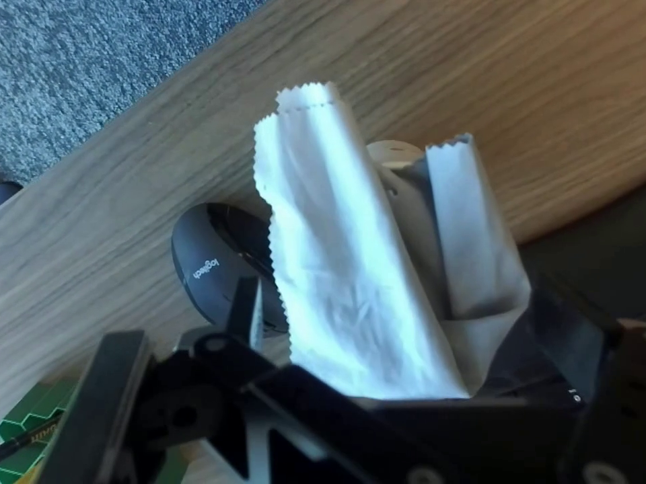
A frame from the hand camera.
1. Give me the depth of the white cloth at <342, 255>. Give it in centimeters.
18.1 centimeters
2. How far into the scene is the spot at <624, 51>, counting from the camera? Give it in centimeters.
25.5 centimeters
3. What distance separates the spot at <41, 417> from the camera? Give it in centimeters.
36.1 centimeters
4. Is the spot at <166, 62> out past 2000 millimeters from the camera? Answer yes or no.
no
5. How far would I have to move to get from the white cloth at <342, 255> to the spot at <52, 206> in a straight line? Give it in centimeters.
25.4 centimeters
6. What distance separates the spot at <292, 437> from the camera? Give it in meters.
0.084 meters
